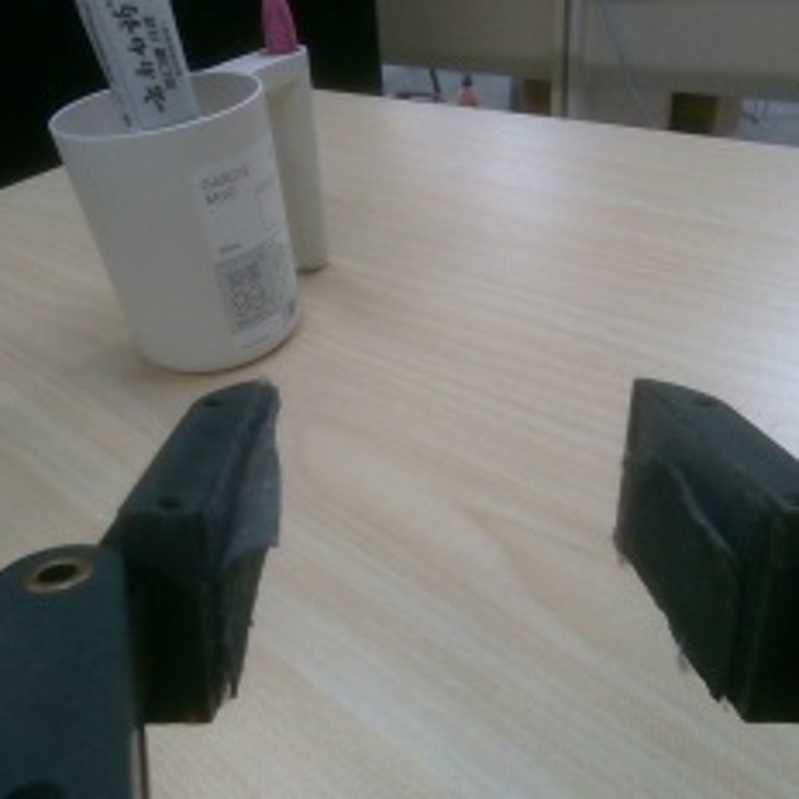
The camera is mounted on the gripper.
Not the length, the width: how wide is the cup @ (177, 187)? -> Probably around 0.067 metres.
